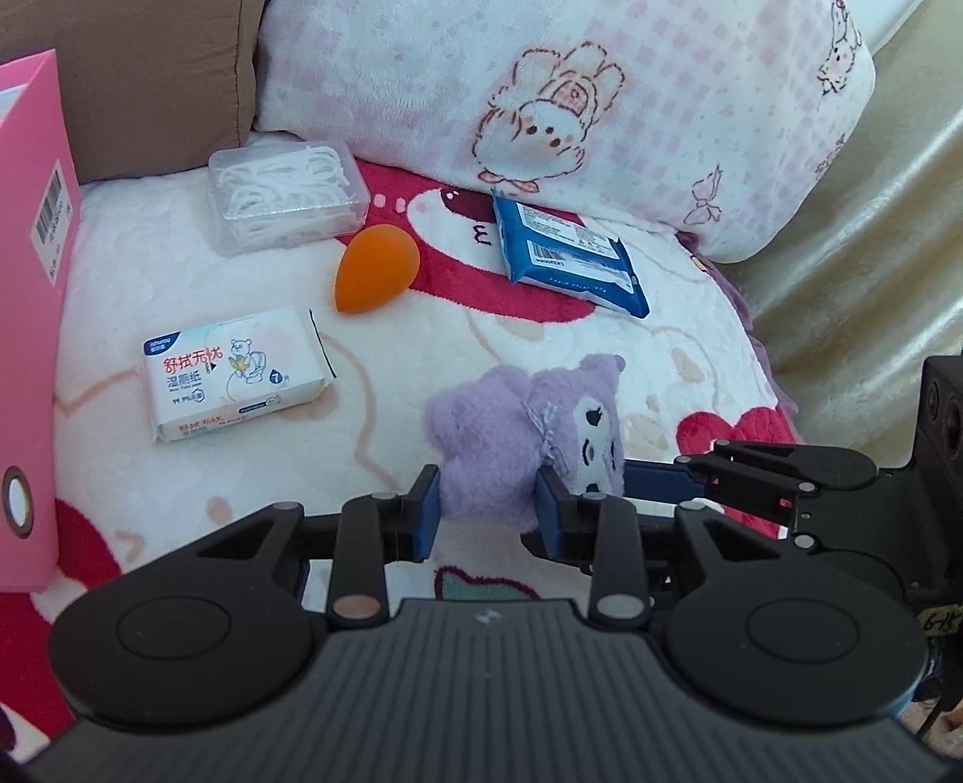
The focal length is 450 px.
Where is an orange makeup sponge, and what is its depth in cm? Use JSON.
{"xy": [376, 271], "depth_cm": 22.1}
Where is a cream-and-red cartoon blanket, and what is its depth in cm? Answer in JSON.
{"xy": [373, 422], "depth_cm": 20.8}
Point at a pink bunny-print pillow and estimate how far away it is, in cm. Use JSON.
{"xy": [572, 109], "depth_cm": 28.3}
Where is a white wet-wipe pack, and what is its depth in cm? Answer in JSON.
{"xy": [238, 374], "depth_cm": 17.0}
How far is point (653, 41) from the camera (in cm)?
24.8
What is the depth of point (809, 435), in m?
0.57
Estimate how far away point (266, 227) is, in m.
0.21
